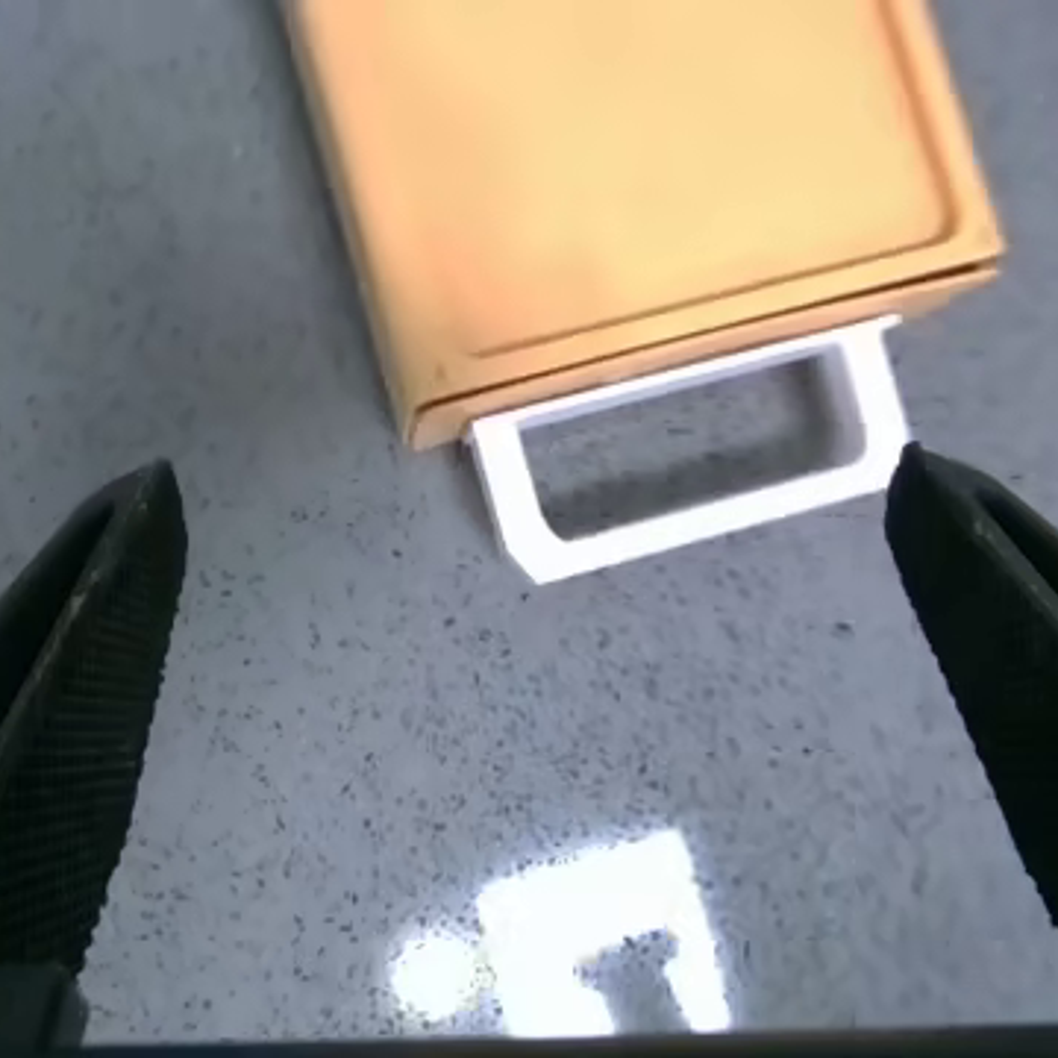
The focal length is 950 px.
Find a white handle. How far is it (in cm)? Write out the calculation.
Pixel: (853, 365)
Opposite edges: (491, 506), (901, 401)
Span in the image = √((901 − 491)² + (506 − 401)²) = 423 px
True span ≈ 14.7 cm
Distance from the camera = focal length × true span ÷ span in the image = 950 × 14.7 ÷ 423 = 33.0 cm
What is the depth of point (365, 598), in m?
0.344
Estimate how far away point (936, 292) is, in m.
0.305
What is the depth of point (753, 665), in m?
0.356
